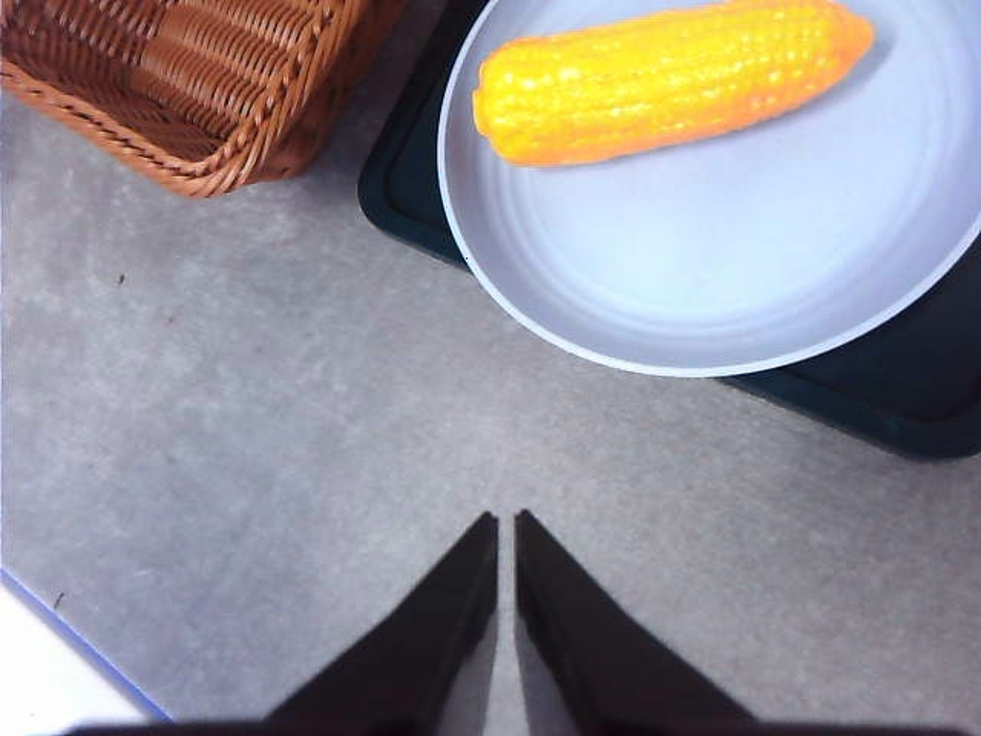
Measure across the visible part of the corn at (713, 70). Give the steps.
Physical size ~ 13.9 cm
Endpoints: (473, 116), (872, 41)
Size in the image = sqrt((872 - 473)**2 + (116 - 41)**2) = 406 px
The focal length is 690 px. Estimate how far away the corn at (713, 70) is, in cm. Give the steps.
Distance = focal length * physical size / size in the image = 690 * 13.9 / 406 = 23.6 cm
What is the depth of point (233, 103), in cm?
34.9
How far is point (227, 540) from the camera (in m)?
0.304
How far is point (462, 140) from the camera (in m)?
0.275
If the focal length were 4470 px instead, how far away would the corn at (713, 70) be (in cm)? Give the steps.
Distance = focal length * physical size / size in the image = 4470 * 13.9 / 406 = 153.0 cm
